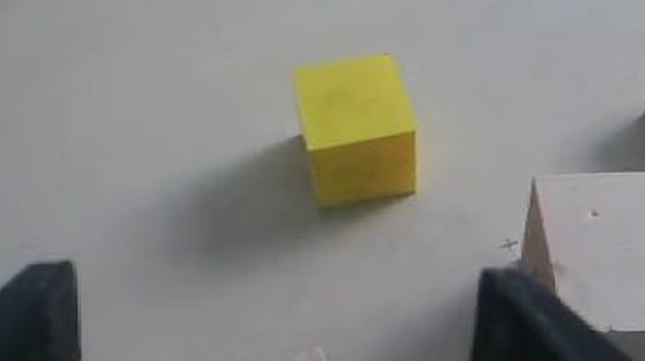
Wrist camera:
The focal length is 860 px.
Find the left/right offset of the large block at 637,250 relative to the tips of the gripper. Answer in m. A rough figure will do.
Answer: Right: 0.16 m.
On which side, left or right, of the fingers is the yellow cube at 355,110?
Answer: Right.
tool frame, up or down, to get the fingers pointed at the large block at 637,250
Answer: Down.
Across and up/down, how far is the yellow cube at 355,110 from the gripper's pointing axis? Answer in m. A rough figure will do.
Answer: Right: 0.04 m, down: 0.10 m.
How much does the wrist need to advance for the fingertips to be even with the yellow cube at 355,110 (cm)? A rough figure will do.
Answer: 34 cm.
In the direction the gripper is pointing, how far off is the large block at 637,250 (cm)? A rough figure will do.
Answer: 23 cm.
